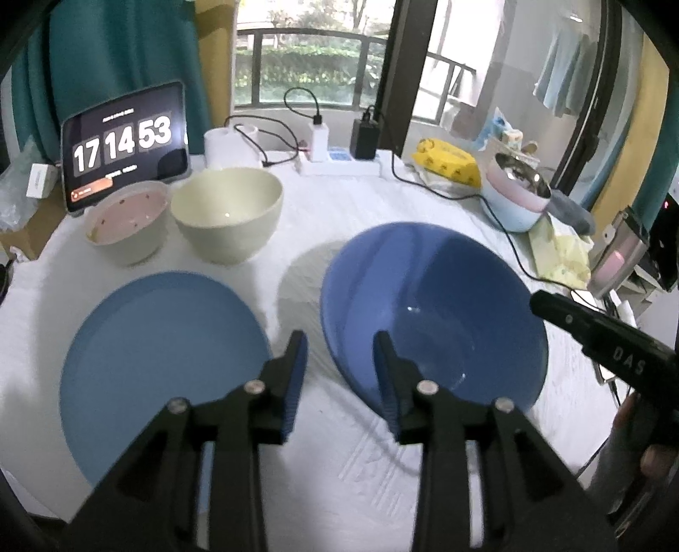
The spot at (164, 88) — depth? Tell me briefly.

Looks like 275 millimetres.

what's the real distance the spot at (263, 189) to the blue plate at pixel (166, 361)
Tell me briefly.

I'd say 207 millimetres.

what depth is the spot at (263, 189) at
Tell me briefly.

It's about 278 millimetres away.

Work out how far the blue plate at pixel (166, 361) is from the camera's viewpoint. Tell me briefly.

That's 167 millimetres.

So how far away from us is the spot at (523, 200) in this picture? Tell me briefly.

299 millimetres or so.

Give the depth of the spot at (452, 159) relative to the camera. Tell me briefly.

The depth is 410 millimetres.

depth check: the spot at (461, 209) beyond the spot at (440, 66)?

no

